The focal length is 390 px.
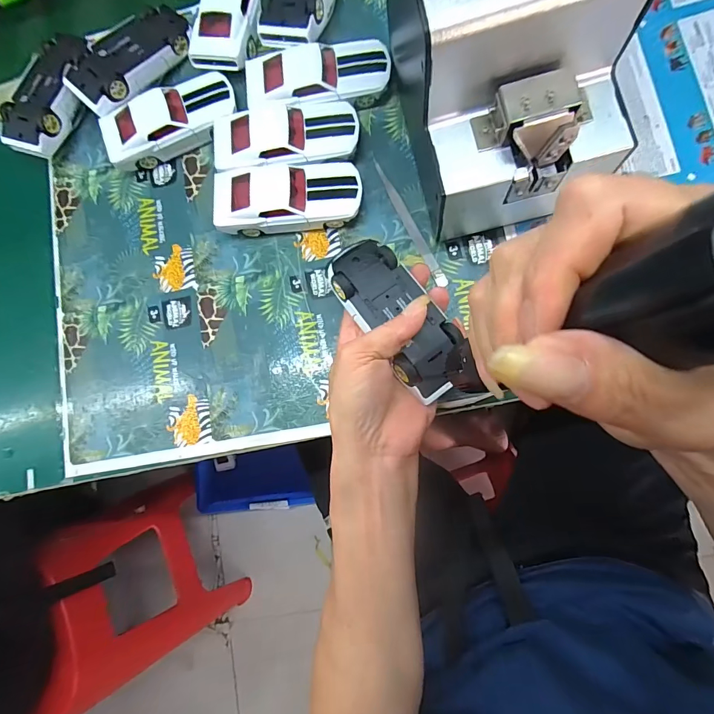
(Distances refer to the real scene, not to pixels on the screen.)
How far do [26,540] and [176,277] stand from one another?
0.514 metres

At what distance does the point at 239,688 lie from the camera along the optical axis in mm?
1033

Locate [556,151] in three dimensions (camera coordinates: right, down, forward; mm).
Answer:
(128, -132, 252)

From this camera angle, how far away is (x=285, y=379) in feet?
1.133

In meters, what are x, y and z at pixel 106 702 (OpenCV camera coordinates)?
(-0.668, 0.923, 1.048)

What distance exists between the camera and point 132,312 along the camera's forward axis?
372mm

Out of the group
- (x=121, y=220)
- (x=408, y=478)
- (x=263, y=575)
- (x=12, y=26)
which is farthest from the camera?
(x=263, y=575)

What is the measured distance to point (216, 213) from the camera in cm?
34.2

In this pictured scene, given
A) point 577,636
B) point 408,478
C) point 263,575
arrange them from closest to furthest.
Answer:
point 408,478
point 577,636
point 263,575

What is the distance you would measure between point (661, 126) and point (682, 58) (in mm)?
63

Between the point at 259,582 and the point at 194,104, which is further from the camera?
the point at 259,582

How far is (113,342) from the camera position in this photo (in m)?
0.371

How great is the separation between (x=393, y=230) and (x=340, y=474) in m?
0.211

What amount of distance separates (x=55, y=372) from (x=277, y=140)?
0.976 feet

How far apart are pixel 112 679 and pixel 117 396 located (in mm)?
667

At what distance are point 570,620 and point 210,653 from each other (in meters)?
1.044

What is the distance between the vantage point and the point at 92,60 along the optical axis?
362 millimetres

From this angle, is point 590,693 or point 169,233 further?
point 169,233

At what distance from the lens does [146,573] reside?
1.179m

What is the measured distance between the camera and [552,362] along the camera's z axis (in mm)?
100

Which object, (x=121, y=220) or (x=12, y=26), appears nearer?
(x=121, y=220)

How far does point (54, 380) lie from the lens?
1.216ft

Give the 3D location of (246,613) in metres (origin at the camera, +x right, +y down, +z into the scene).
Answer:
(-0.296, 0.686, 1.053)
